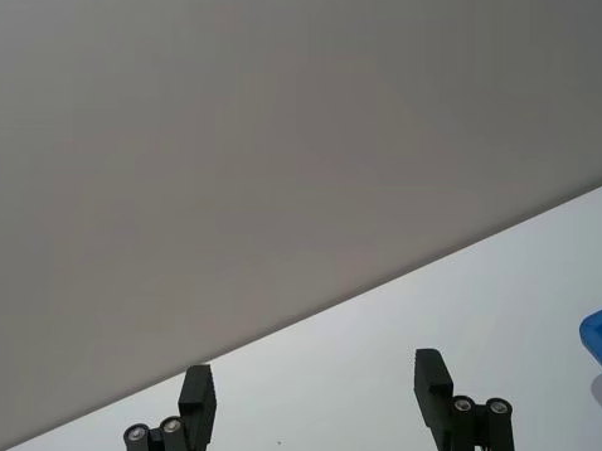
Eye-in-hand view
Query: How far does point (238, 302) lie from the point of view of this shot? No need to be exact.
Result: 50cm.
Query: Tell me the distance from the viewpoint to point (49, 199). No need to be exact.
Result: 43cm.
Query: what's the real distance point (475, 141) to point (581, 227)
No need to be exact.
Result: 12cm.
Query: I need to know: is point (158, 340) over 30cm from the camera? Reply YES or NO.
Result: YES.
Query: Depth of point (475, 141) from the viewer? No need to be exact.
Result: 46cm.
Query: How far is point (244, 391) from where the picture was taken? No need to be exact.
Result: 46cm.
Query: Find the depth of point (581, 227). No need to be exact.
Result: 46cm.
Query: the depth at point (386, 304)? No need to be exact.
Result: 48cm.
